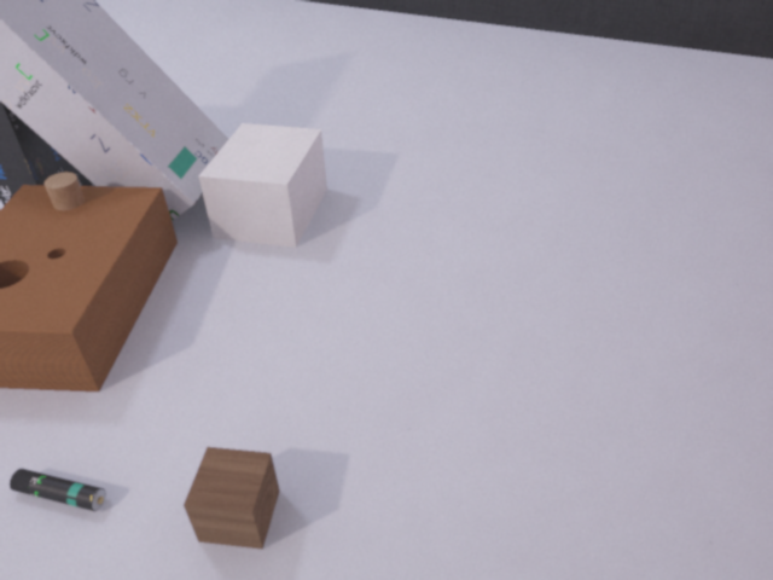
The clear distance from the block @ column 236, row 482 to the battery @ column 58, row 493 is 48 mm.
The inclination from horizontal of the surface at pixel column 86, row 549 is 0 degrees.
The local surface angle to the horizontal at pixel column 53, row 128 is 90 degrees.
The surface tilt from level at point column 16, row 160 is 90 degrees.
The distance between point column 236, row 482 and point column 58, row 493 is 88 mm.
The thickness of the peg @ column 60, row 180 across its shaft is 19 mm.
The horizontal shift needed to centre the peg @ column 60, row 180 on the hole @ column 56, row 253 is 55 mm.
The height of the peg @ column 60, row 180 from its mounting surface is 16 mm.
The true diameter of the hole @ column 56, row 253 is 10 mm.
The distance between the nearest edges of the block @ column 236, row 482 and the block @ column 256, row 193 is 185 mm.
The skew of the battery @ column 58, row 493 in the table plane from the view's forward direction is 73 degrees.
